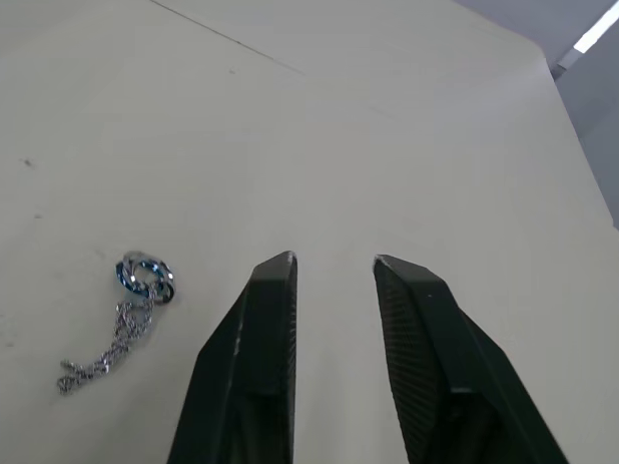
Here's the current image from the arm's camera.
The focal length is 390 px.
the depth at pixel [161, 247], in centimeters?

Roughly 16.9cm from the viewpoint.

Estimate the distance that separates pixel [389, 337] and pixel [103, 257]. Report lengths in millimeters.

My estimate is 124mm.

